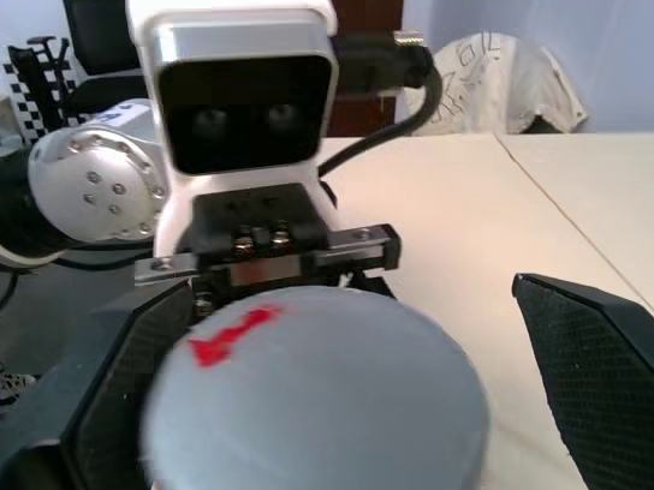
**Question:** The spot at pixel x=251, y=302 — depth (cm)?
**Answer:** Estimated at 8.4 centimetres.

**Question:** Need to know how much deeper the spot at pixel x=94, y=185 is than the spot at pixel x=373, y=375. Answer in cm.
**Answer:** It's 15.7 centimetres deeper.

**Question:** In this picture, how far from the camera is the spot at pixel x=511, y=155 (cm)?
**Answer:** Approximately 64.5 centimetres.

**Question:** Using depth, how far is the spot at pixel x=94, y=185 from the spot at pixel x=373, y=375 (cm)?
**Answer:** They're about 20.2 centimetres apart.

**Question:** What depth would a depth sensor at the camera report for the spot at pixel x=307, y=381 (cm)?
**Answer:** 6.8 centimetres from the camera.

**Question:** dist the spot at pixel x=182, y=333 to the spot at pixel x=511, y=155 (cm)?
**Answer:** Close to 63.9 centimetres.

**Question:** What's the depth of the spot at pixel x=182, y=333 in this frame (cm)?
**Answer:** About 8.5 centimetres from the camera.

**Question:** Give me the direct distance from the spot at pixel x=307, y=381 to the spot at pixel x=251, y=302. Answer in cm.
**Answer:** Best guess: 2.1 centimetres.

